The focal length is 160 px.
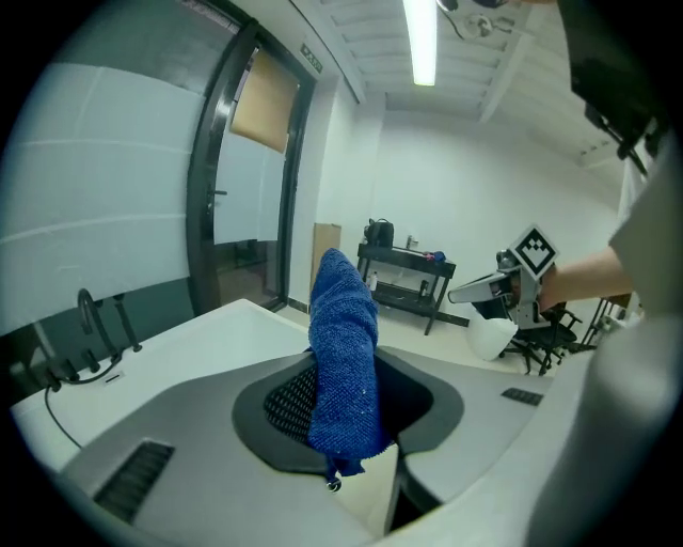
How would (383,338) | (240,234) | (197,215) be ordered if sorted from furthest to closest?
(383,338) → (240,234) → (197,215)

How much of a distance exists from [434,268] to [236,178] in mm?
1752

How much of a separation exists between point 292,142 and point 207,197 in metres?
0.921

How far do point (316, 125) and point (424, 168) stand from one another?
124.9 cm

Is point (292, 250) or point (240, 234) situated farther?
point (292, 250)

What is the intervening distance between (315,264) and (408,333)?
1188mm

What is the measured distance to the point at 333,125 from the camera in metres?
1.185

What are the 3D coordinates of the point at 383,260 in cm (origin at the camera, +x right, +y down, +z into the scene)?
(40.3, -13.1, 152.9)

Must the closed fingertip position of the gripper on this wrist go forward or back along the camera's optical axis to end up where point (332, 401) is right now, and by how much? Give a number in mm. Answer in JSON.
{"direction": "back", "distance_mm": 39}

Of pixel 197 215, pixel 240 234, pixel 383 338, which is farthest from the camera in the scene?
pixel 383 338

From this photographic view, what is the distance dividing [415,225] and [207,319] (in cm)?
200.9

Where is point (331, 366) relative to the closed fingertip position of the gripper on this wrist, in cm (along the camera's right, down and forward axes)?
(-1.4, -0.1, -2.8)

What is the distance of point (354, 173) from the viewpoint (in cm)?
167.8

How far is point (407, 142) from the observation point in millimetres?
1515

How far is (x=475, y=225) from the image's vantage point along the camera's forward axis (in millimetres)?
1500

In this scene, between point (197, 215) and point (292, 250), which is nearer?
point (197, 215)

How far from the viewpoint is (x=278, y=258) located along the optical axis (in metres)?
1.506

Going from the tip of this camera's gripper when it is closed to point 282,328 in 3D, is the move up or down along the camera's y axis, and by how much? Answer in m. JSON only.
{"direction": "down", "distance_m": 0.191}

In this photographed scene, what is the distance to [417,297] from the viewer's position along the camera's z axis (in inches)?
64.68

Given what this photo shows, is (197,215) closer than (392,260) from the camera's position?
Yes

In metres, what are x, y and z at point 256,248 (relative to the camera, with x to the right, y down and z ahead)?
(-0.711, -0.211, 1.242)

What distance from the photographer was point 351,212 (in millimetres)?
1811

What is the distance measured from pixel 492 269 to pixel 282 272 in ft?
7.873

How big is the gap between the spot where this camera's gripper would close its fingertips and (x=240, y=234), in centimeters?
126.7

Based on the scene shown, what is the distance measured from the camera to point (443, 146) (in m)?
1.396

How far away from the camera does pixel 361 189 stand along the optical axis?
1710 mm

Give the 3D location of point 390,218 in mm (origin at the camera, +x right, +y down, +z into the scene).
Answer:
(572, -659, 1822)
